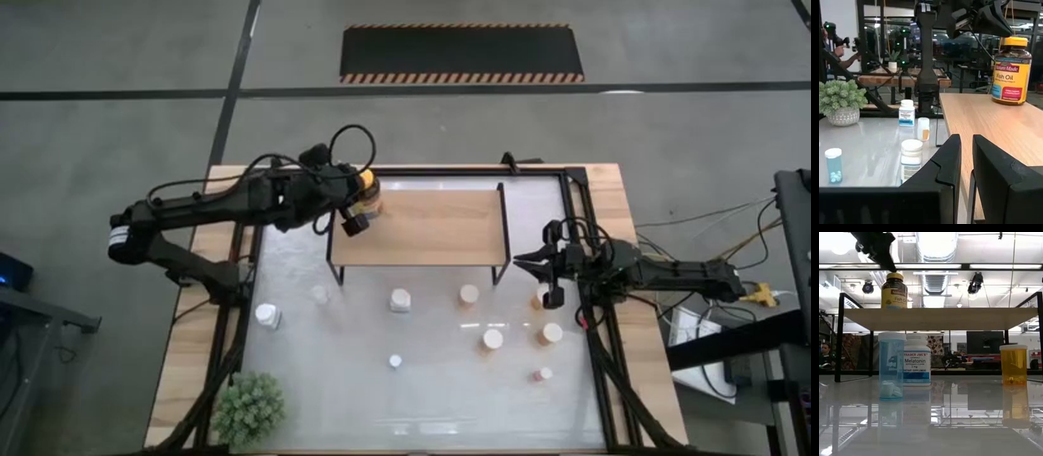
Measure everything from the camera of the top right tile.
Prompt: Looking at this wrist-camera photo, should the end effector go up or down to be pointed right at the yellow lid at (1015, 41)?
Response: Up

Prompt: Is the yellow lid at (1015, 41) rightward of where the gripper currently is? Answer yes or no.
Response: Yes

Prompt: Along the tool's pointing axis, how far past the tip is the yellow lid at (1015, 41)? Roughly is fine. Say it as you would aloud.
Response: Thirty-five centimetres

